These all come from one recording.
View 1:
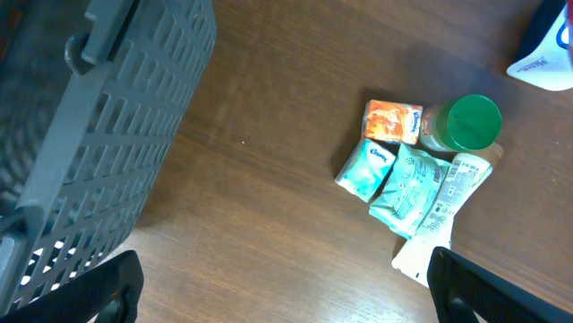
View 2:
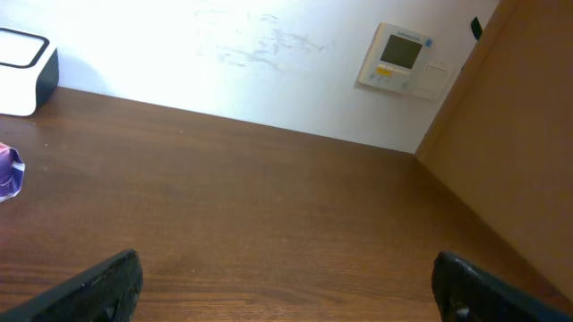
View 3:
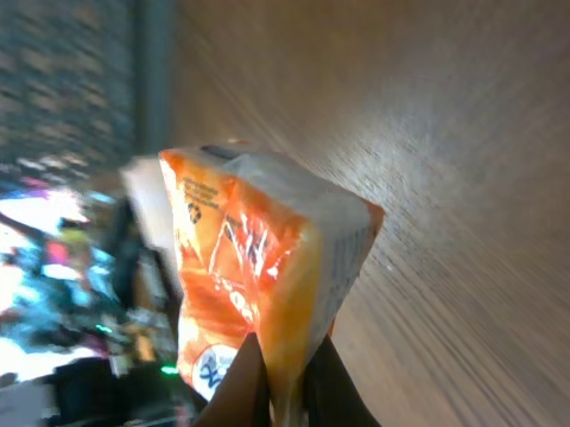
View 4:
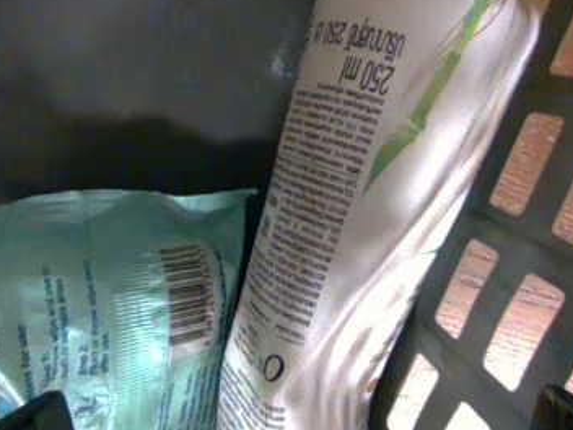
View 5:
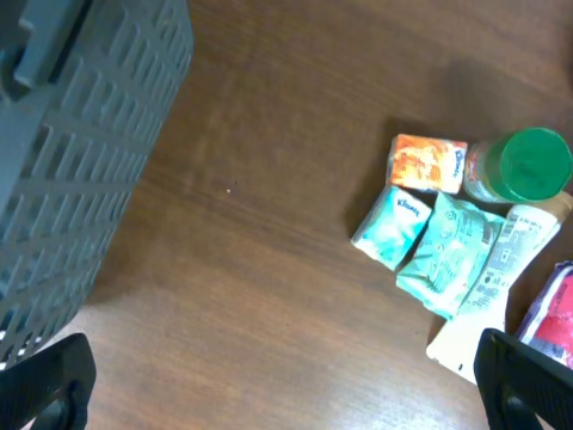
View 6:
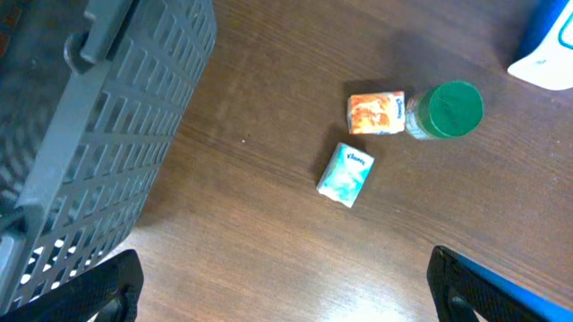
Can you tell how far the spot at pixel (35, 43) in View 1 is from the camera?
Relative to the camera, the spot at pixel (35, 43) in View 1 sits at a depth of 39.0 cm.
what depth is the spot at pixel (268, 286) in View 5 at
The camera is separated from the spot at pixel (268, 286) in View 5 by 42.2 cm.
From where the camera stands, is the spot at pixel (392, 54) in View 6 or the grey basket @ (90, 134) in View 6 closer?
For the spot at pixel (392, 54) in View 6 versus the grey basket @ (90, 134) in View 6, closer to the camera is the grey basket @ (90, 134) in View 6.
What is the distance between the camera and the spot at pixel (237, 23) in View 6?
From where the picture was taken, the spot at pixel (237, 23) in View 6 is about 41.0 cm away.
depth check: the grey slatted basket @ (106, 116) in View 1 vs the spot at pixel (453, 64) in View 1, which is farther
Ranking the grey slatted basket @ (106, 116) in View 1 and the spot at pixel (453, 64) in View 1 by depth, the farther comes out as the spot at pixel (453, 64) in View 1.
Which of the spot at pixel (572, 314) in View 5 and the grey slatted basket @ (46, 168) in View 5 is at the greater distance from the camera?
Checking the spot at pixel (572, 314) in View 5 against the grey slatted basket @ (46, 168) in View 5, the farther from the camera turns out to be the spot at pixel (572, 314) in View 5.
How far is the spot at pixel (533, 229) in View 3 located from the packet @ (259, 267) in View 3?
From the spot at pixel (533, 229) in View 3 to the packet @ (259, 267) in View 3 it is 8.3 cm.
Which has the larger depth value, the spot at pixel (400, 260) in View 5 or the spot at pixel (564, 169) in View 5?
Looking at the spot at pixel (400, 260) in View 5 and the spot at pixel (564, 169) in View 5, the one further back is the spot at pixel (400, 260) in View 5.
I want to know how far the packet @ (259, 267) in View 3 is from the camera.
The z-distance from the camera to the packet @ (259, 267) in View 3 is 8.1 cm.
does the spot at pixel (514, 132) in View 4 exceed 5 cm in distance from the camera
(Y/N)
Y
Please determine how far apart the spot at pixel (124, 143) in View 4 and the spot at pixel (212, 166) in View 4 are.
The real-world distance between the spot at pixel (124, 143) in View 4 and the spot at pixel (212, 166) in View 4 is approximately 2.3 cm.
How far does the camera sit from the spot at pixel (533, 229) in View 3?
The camera is separated from the spot at pixel (533, 229) in View 3 by 11.1 cm.
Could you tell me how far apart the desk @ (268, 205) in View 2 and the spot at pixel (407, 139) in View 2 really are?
distance from the desk @ (268, 205) in View 2 to the spot at pixel (407, 139) in View 2 is roughly 49.7 cm
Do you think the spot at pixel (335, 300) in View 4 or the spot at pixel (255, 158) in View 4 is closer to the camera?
Out of the spot at pixel (335, 300) in View 4 and the spot at pixel (255, 158) in View 4, closest to the camera is the spot at pixel (335, 300) in View 4.
